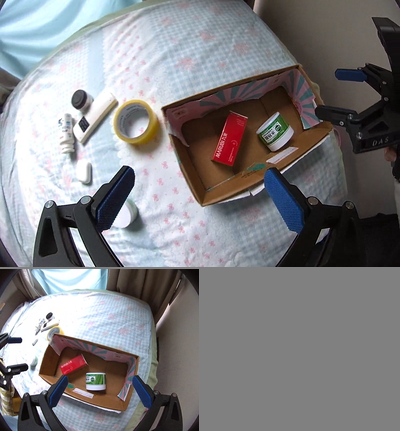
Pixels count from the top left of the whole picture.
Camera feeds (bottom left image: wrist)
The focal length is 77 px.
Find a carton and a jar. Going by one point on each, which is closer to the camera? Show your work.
Carton: at (73, 366), depth ≈ 26.8 cm
Jar: at (95, 381), depth ≈ 22.5 cm
Comparison: 22.5 < 26.8
Closer: jar
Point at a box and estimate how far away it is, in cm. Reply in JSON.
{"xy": [135, 368], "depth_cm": 19.8}
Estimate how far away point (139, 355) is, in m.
0.305
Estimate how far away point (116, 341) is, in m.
0.332
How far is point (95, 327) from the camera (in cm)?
35.9
